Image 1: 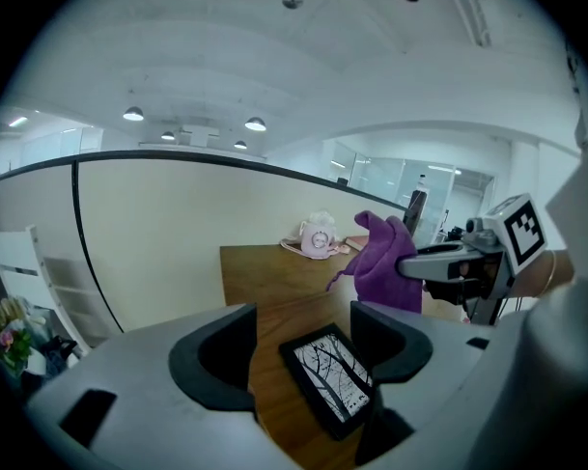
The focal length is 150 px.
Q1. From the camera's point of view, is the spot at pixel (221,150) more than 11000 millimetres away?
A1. no

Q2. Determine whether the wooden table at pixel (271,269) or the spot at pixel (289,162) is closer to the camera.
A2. wooden table at pixel (271,269)

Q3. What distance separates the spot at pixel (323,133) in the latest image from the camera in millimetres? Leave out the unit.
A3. 2754

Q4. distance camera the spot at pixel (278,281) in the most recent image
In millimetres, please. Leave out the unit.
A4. 358

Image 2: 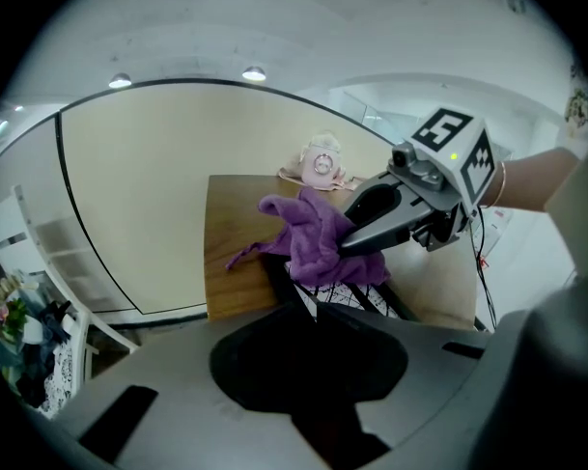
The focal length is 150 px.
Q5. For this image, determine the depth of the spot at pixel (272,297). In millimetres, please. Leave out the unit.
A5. 130

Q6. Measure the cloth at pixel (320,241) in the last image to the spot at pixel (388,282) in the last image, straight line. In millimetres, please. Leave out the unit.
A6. 114

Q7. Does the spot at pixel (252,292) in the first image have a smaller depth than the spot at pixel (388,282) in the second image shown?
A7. no

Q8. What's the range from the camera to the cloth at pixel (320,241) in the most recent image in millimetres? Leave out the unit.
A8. 141

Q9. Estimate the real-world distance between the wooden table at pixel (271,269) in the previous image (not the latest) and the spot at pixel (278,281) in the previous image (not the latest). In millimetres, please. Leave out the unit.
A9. 52

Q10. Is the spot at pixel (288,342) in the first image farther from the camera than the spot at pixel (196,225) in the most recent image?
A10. no

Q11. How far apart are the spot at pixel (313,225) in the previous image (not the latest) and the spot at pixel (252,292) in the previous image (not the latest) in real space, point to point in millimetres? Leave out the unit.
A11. 283

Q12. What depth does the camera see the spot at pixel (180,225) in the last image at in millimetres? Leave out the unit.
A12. 422

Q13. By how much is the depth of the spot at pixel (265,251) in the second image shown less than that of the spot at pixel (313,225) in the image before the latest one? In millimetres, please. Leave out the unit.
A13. 302

